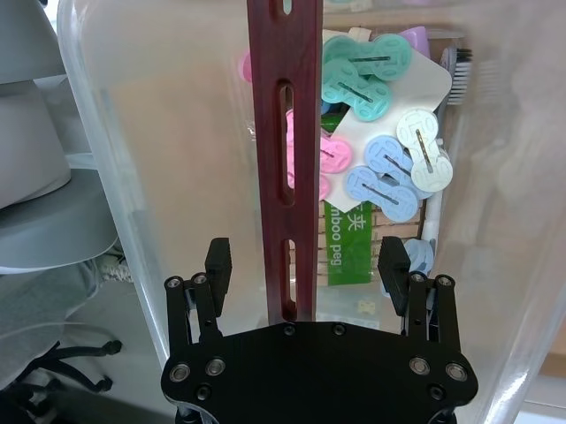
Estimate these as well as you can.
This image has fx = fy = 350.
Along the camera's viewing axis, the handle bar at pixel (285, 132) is 100 mm out.
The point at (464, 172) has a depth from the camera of 259 mm.
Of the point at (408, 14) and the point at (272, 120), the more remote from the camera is the point at (408, 14).
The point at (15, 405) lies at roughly 1643 mm from the camera.
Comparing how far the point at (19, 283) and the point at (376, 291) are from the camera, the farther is the point at (19, 283).
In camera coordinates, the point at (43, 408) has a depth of 1966 mm.
